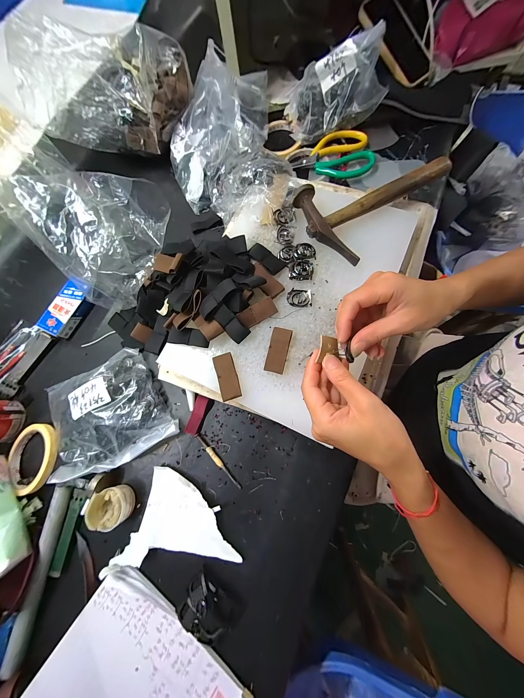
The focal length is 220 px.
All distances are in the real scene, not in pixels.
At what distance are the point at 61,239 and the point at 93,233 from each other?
38 mm

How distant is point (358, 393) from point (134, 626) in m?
0.39

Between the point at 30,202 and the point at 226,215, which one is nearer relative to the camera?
the point at 30,202

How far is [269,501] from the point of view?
0.30m

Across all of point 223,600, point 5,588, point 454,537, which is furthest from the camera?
point 5,588

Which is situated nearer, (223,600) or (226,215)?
(223,600)

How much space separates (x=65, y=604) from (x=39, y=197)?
0.54 metres

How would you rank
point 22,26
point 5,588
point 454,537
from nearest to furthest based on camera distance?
point 454,537 < point 5,588 < point 22,26

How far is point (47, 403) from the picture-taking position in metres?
0.36

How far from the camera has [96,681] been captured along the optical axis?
24.6cm

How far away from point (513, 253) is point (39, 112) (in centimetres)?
69.3

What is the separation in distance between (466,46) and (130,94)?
62.2 centimetres

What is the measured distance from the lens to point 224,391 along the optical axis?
0.29 metres

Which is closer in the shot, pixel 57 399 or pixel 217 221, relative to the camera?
pixel 57 399

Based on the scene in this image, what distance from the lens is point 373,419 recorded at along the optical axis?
18.7 centimetres

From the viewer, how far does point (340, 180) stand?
16.14 inches

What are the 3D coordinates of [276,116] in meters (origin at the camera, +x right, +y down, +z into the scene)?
(0.031, -0.489, 0.471)

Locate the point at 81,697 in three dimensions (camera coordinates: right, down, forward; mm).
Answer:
(-191, 371, 238)

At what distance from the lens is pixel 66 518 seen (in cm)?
30.5

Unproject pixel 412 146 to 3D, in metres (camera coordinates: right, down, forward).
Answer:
(0.281, -0.378, 0.419)

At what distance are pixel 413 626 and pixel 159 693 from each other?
0.87 meters

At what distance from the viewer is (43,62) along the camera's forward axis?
0.34 metres

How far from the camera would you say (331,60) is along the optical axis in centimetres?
36.7
